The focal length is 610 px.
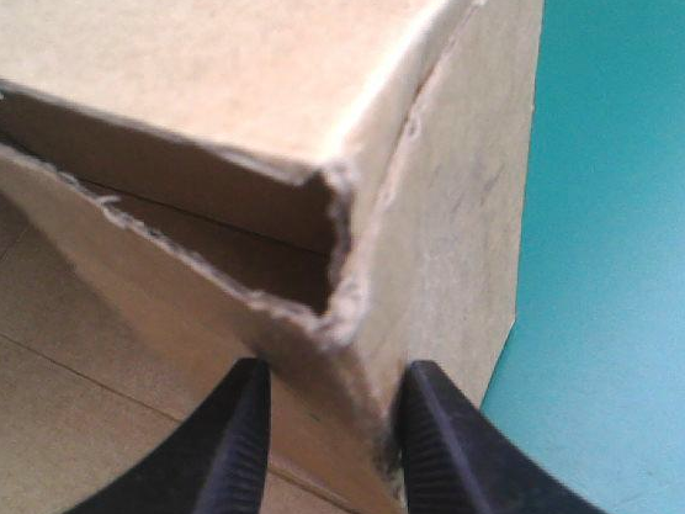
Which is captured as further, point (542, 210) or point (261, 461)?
point (542, 210)

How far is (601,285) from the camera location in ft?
0.901

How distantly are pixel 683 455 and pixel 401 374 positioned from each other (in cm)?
16.8

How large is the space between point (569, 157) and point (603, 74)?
0.067 m

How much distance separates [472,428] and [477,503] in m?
0.020

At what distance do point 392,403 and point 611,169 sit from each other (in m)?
0.243

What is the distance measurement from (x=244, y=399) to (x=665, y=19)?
0.376m

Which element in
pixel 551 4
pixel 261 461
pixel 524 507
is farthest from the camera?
pixel 551 4

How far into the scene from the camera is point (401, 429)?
0.120 metres

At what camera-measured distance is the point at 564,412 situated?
246mm

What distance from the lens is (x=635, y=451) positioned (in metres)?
0.232

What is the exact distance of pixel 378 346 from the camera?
0.325ft

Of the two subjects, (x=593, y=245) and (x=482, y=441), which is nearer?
(x=482, y=441)

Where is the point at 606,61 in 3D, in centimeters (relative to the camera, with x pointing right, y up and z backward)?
(15.2, 11.3, -35.5)

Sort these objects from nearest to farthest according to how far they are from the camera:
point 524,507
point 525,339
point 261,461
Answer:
1. point 524,507
2. point 261,461
3. point 525,339

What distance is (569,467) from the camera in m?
0.234

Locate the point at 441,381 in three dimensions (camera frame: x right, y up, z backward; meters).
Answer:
(0.017, -0.022, -0.108)

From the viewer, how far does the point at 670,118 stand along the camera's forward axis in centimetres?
32.2

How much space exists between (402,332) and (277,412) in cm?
6.9

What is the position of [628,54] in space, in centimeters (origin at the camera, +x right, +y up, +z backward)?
(16.5, 11.7, -35.5)

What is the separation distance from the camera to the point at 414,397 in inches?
4.21

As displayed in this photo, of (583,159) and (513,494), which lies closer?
(513,494)

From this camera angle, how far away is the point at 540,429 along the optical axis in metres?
0.244
